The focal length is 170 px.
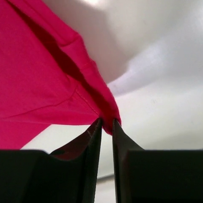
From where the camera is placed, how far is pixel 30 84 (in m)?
0.192

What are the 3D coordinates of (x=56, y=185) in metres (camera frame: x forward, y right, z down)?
(0.049, -0.013, 0.024)

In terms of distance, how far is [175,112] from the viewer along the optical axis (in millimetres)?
195

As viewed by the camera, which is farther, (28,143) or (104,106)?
(28,143)

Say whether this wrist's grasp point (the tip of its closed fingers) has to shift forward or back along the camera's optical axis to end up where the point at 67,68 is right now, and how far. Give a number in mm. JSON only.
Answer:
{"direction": "forward", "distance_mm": 22}

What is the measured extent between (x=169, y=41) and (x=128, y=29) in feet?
0.126

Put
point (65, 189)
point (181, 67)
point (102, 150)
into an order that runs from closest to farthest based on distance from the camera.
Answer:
point (65, 189), point (181, 67), point (102, 150)

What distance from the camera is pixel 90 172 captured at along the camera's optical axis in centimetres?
9.2

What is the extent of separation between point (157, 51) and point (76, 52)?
7.5cm

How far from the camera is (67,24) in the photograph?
14.8 cm

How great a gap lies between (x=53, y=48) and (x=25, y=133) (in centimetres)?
16.2

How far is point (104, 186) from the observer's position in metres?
0.360

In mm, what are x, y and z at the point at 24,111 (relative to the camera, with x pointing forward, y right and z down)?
(220, -99, 13)

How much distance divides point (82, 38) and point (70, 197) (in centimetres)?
13.1

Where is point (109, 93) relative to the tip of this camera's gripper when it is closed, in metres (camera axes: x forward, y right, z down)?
(0.016, 0.003, -0.026)

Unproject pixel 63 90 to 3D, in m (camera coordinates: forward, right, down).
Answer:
(0.188, -0.042, -0.012)

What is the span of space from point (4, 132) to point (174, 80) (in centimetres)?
25.7

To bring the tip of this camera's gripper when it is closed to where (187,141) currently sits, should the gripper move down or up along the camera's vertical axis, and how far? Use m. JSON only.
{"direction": "down", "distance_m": 0.040}

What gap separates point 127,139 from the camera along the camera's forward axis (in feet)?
0.313

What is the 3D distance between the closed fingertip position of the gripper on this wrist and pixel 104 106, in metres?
0.024

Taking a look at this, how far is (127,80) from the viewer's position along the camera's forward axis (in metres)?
0.177

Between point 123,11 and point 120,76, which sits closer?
point 123,11

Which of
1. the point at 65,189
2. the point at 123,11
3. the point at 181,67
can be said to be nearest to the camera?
the point at 65,189

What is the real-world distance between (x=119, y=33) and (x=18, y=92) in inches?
5.39

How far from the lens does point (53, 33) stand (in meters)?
0.149

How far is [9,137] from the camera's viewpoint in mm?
273
